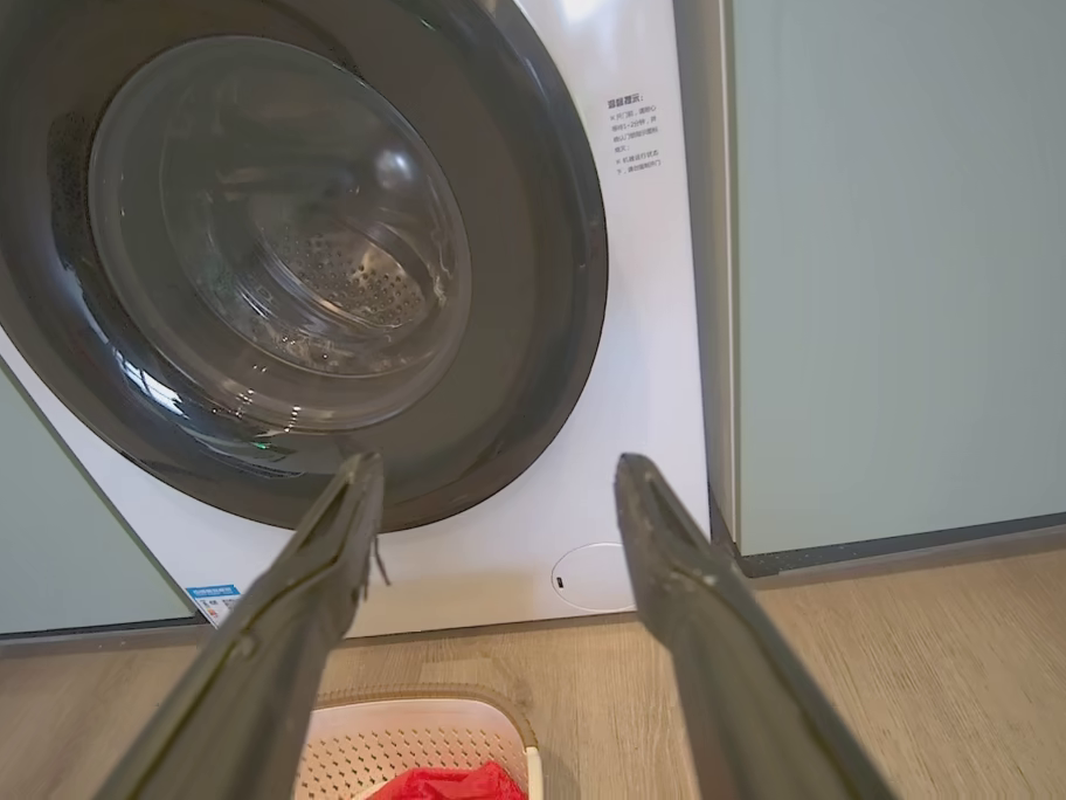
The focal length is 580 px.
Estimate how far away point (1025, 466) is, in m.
0.52
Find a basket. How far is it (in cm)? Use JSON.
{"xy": [388, 731], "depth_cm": 50.5}
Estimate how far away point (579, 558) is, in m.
0.59
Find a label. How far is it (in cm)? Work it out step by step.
Location: (632, 111)
Edge pixels: (630, 93), (638, 171)
Span in the image = sqrt((638 - 630)^2 + (171 - 93)^2) = 78 px
Physical span ≈ 5.0 cm
Distance from the camera = focal length * physical span / span in the image = 580 * 5.0 / 78 = 37.2 cm
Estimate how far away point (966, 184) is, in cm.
40.0
